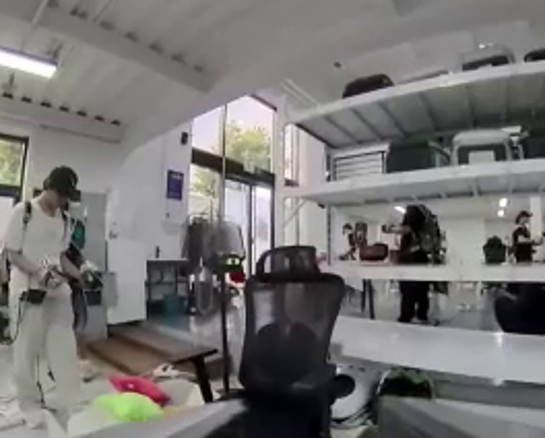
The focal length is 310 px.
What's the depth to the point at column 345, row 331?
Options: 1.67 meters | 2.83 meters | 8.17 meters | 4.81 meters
1.67 meters
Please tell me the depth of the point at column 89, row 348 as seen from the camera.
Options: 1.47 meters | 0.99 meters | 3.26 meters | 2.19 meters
3.26 meters
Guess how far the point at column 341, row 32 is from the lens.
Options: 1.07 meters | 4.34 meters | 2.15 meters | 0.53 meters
2.15 meters
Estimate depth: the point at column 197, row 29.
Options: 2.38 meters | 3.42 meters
2.38 meters
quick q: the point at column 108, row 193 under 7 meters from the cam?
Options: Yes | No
Yes
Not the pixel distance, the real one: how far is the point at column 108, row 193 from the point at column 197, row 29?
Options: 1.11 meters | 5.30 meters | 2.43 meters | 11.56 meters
2.43 meters
